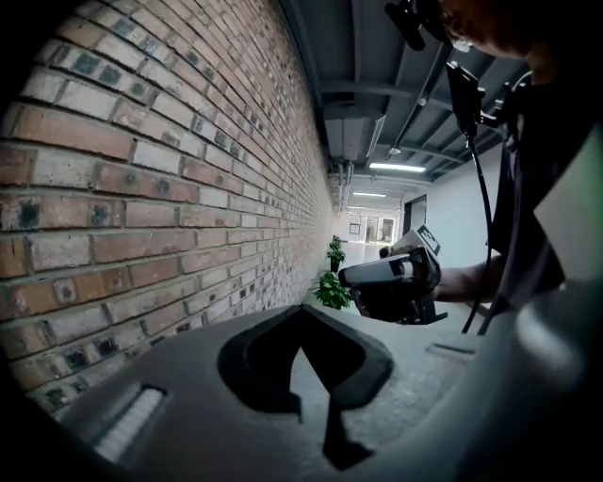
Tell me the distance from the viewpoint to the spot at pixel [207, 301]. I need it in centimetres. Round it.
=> Around 38 centimetres.
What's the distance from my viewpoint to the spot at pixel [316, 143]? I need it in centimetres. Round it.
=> Around 177 centimetres.
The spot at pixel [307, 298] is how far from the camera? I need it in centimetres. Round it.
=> Around 202 centimetres.
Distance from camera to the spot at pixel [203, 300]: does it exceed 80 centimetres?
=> No.
